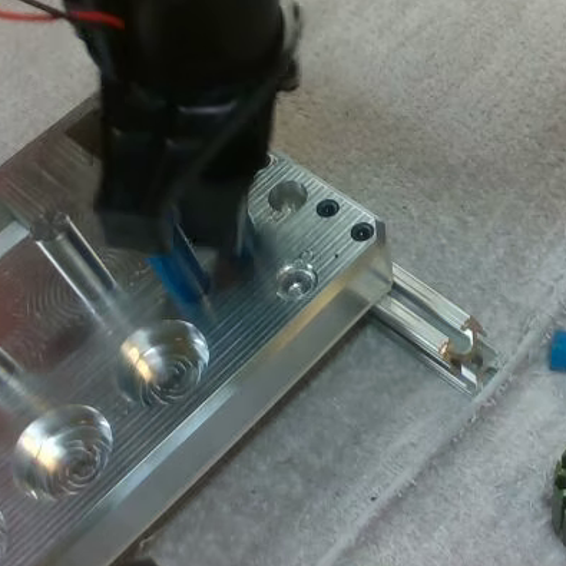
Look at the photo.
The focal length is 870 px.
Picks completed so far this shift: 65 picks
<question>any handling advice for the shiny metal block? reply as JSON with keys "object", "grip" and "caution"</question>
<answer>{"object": "shiny metal block", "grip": "hold firmly by opposite side faces", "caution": "smooth metal may slip and edges may be sharp, so avoid scratching the machined surface"}</answer>
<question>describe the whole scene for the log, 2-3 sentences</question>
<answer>A blurry black gripper with blue tips hangs over a shiny machined metal block with round hollows and small holes. A metal rail sticks out from under the block, and everything rests on a pale grey surface. Parts of a blue object and a green object show at the right edge.</answer>
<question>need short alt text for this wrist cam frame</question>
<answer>Gripper over a machined metal block</answer>
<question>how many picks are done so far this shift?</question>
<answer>65 picks</answer>
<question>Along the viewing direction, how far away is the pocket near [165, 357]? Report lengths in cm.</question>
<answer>~36.8 centimetres.</answer>
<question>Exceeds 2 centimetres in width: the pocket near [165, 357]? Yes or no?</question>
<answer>Yes.</answer>
